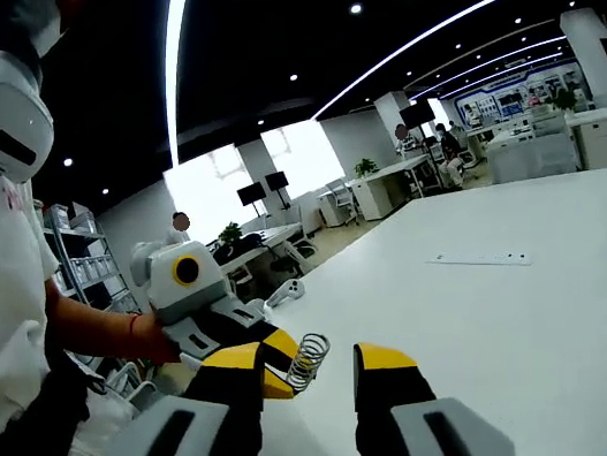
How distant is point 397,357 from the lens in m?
0.080

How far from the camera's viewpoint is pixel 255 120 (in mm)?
4644

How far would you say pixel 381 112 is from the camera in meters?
5.733

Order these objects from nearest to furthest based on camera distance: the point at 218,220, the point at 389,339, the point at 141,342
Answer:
the point at 141,342 → the point at 389,339 → the point at 218,220

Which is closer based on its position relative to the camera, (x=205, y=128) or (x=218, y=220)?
(x=205, y=128)

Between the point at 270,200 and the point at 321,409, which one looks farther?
the point at 270,200

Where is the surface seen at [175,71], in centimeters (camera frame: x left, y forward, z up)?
(127.7, 179.3, 154.7)

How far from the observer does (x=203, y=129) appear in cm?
398.6

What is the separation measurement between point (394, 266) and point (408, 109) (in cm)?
357.6

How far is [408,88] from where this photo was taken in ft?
17.825

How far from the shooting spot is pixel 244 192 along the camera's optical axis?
4.356m

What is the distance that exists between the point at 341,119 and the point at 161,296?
652.0cm

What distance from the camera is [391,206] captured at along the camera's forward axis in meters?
4.033

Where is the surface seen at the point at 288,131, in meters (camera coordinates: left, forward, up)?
(0.360, 5.374, 2.253)

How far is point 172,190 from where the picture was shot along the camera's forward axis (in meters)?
4.245

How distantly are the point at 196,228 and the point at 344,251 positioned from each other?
4044 mm

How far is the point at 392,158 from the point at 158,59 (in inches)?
238.84
